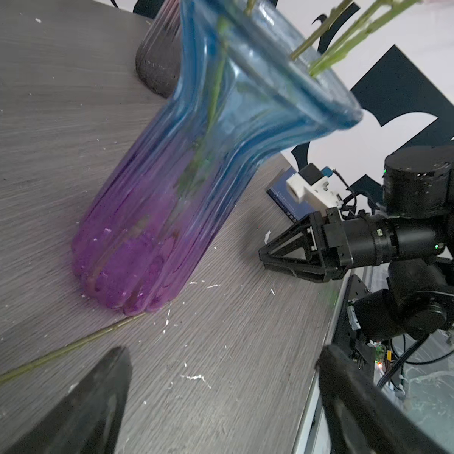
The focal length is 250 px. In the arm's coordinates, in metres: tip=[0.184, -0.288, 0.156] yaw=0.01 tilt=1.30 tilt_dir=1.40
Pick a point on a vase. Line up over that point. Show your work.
Vase: pixel (164, 196)
Going straight down, the gripper lands at: (107, 423)
Offset right in the picture ≈ -0.027 m (measured in the arm's xy plane; from this camera angle, the point appears right of the landing spot)
Offset up in the picture ≈ 0.089 m
Picture right, in the arm's axes = (cos(yaw), sin(yaw)) = (cos(0.01), sin(0.01)) = (1.000, 0.010)
Picture up, in the arm's axes = (-sin(yaw), cos(yaw)) = (-0.010, 1.000)
Move = offset right × picture right + offset up × picture up = -0.027 × (1.000, 0.010) + 0.089 × (-0.010, 1.000) = (-0.028, 0.089) m
Goal = tip + move = (0.184, -0.288) + (-0.028, 0.089) = (0.156, -0.199) m
Length of the move = √((-0.028)² + 0.089²) = 0.093 m
Lined up before the move (within 0.02 m)? 0.093 ≥ 0.02, so no
